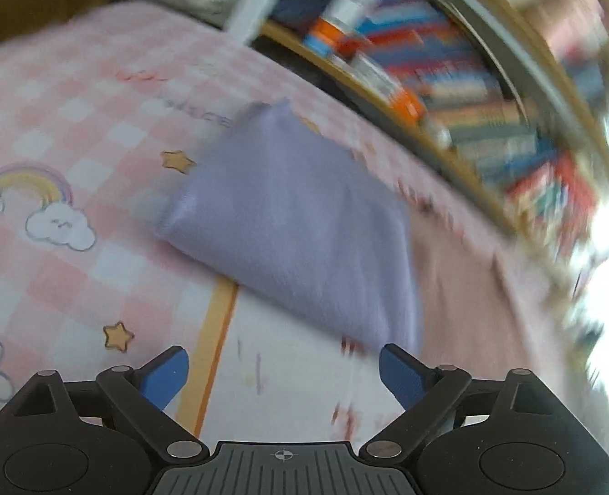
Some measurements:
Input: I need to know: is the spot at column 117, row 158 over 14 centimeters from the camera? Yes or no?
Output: yes
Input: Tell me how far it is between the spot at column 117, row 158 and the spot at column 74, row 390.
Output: 17.3 centimeters
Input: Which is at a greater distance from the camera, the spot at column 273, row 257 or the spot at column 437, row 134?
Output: the spot at column 437, row 134
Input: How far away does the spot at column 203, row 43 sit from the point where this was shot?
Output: 39.1 centimeters
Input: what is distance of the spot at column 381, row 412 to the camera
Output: 20.0 centimeters
